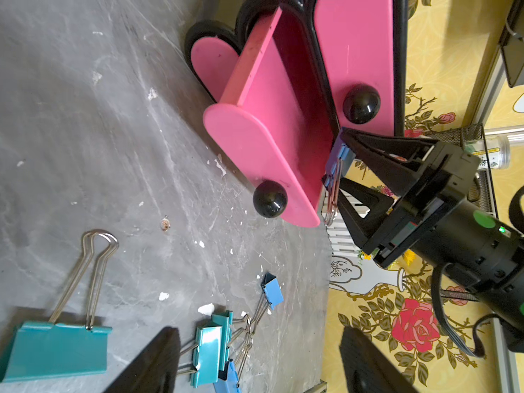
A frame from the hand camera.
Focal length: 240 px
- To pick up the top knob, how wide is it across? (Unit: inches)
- 1.2 inches.
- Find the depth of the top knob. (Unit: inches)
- 7.9 inches.
